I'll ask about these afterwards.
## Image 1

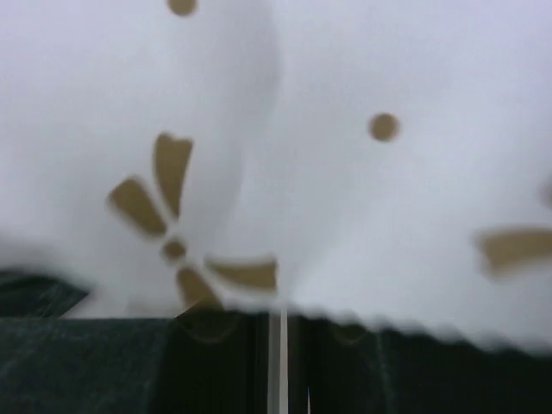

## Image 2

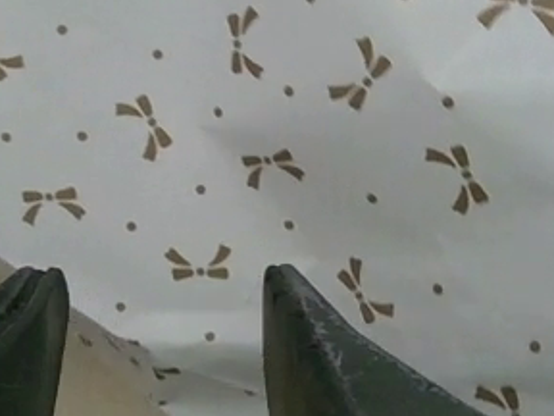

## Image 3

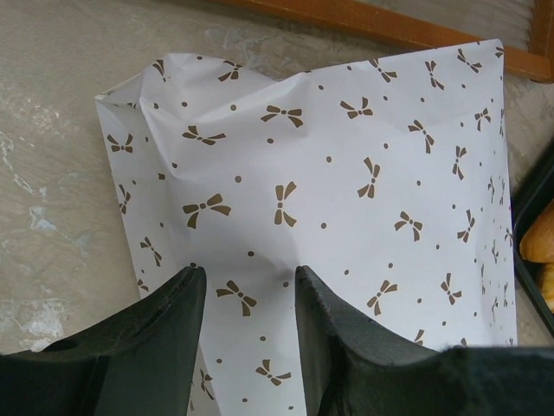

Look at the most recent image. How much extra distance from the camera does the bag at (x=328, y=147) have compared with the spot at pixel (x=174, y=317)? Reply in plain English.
How much farther the bag at (x=328, y=147) is than the spot at pixel (x=174, y=317) from the camera: 6.7 centimeters.
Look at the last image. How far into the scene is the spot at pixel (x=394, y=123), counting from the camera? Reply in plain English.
Along the camera's viewing axis, the spot at pixel (x=394, y=123) is 18.1 centimeters out.
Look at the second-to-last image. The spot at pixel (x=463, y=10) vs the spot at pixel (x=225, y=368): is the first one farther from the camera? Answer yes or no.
No.
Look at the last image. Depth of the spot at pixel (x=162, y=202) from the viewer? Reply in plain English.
The photo places the spot at pixel (x=162, y=202) at a depth of 15.8 centimeters.
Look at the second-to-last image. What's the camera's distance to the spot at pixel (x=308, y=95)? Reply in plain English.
The distance between the lens and the spot at pixel (x=308, y=95) is 20.1 centimeters.
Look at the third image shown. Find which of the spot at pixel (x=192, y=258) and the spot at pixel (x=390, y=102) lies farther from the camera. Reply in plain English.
Ranking the spot at pixel (x=192, y=258) and the spot at pixel (x=390, y=102) by depth, the farther comes out as the spot at pixel (x=390, y=102).
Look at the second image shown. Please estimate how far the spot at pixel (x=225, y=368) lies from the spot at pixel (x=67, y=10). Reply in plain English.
The spot at pixel (x=225, y=368) and the spot at pixel (x=67, y=10) sit about 10.7 centimeters from each other.
